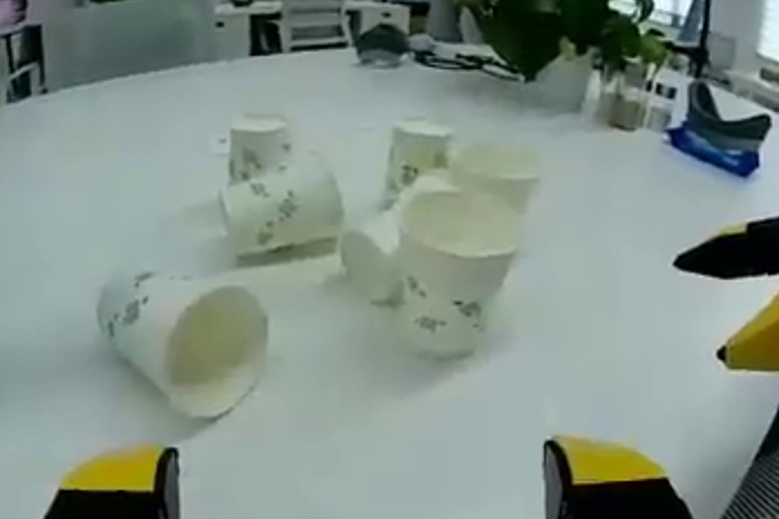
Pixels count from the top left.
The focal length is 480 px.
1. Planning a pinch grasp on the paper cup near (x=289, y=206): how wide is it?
About 0.057 m.
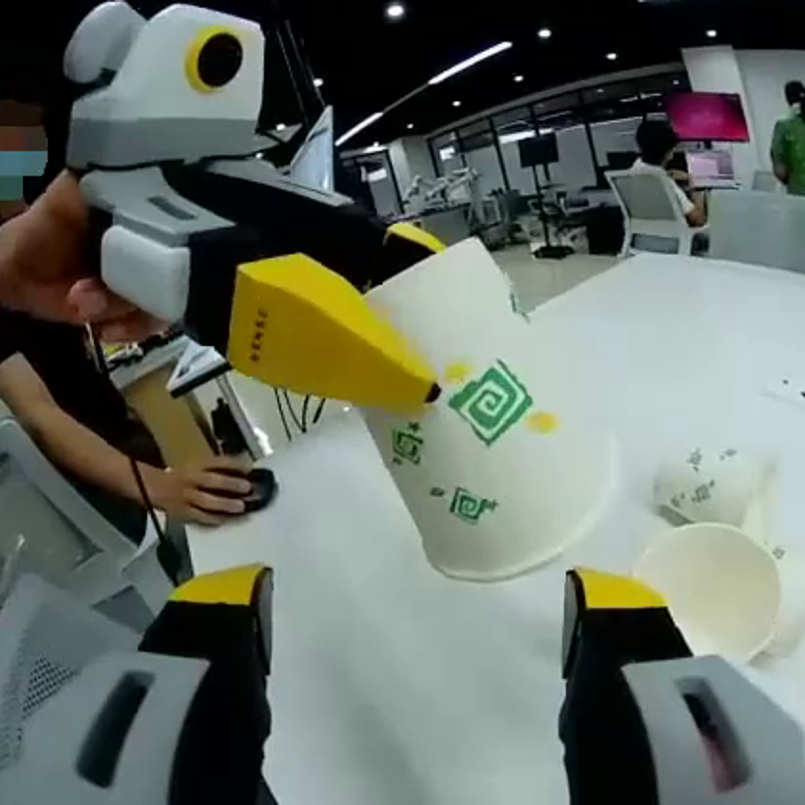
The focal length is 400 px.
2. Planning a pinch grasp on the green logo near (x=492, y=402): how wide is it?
About 0.016 m.
